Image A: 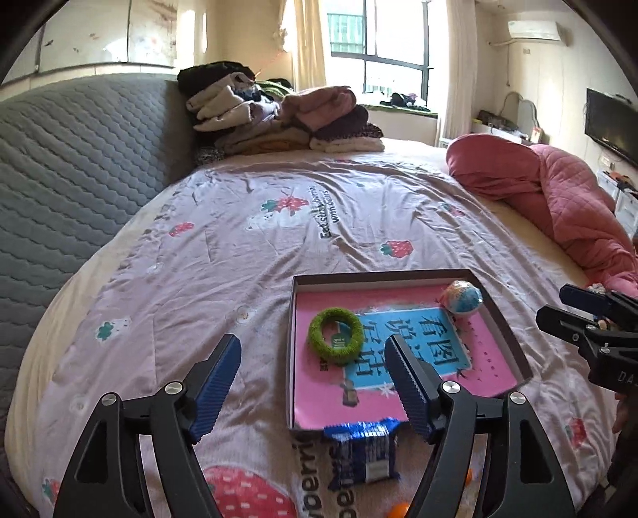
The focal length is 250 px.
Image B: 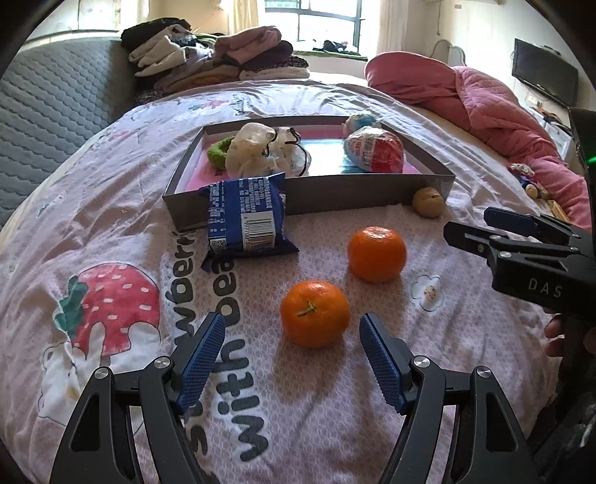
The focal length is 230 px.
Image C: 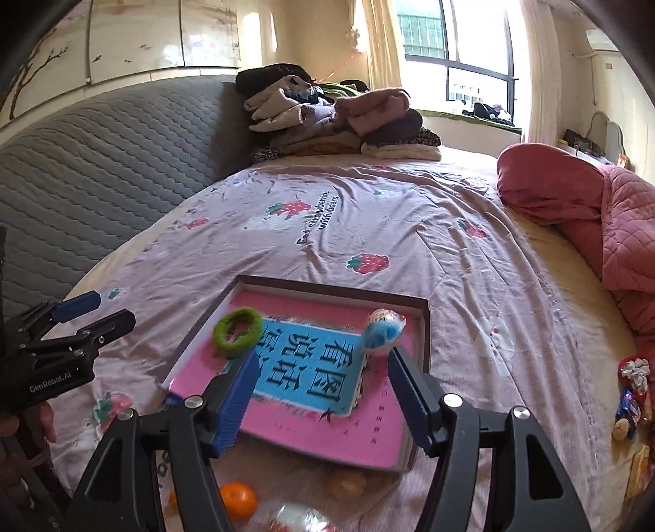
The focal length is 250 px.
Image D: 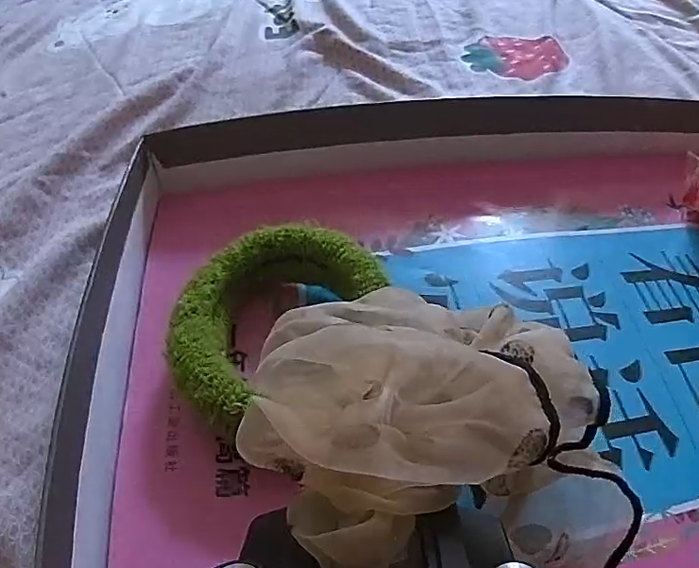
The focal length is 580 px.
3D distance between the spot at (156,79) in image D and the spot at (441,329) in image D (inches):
10.2
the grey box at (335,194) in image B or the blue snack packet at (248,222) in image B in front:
blue snack packet
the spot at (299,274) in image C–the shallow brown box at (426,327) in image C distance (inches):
9.2
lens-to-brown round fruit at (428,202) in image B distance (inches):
7.5
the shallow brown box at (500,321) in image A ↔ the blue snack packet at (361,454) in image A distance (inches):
10.8
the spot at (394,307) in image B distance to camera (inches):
5.5
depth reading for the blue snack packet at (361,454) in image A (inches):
6.6
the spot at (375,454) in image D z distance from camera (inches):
3.3
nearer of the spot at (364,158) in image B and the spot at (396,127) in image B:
spot at (364,158) in image B
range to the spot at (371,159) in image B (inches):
9.1
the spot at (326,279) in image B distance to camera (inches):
6.0
